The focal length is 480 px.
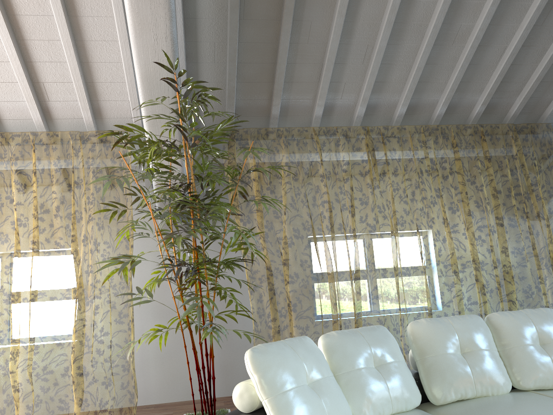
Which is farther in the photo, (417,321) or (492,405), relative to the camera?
(417,321)

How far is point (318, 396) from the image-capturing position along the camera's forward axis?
2.02 metres

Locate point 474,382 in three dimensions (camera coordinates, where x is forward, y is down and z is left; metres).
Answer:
(2.42, 0.89, -1.00)

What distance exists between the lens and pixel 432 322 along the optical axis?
260 centimetres

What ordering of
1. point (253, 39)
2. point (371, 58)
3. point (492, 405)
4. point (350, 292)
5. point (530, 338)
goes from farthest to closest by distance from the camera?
point (350, 292) → point (371, 58) → point (253, 39) → point (530, 338) → point (492, 405)

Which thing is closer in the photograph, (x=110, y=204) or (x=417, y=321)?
(x=417, y=321)

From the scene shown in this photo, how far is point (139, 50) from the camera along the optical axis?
3266 mm

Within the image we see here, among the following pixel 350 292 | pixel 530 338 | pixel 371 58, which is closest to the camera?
pixel 530 338

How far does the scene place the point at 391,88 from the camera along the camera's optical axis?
4.61 metres

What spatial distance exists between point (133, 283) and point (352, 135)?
22.1 feet

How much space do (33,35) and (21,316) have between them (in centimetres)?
897

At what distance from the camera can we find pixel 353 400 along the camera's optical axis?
220 centimetres

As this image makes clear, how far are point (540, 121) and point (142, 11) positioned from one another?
4.32m

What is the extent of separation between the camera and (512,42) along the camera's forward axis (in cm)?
432

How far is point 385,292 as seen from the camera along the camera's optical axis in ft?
30.9

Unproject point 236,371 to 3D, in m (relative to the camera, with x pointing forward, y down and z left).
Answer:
(4.98, 1.70, 0.41)

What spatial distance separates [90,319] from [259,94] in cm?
813

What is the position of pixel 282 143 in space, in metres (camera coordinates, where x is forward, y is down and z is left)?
(9.80, -1.31, -0.13)

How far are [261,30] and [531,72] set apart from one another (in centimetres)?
273

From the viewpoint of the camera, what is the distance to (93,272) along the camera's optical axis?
429 inches

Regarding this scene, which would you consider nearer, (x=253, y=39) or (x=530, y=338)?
(x=530, y=338)

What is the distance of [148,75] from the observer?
3435 mm

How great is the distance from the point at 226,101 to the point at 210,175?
1579 millimetres
